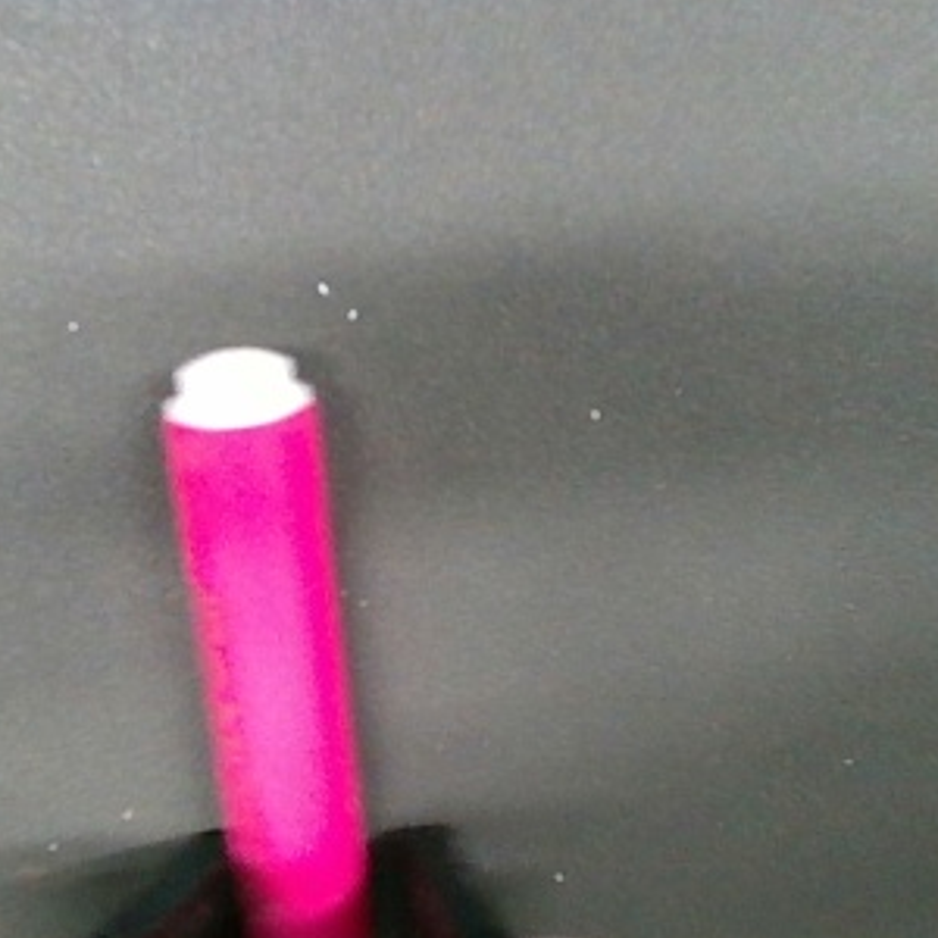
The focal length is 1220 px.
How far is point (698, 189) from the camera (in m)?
0.13
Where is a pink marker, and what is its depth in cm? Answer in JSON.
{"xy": [242, 423], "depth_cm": 11.6}
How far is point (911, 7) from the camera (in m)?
0.12
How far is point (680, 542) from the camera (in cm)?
13.8
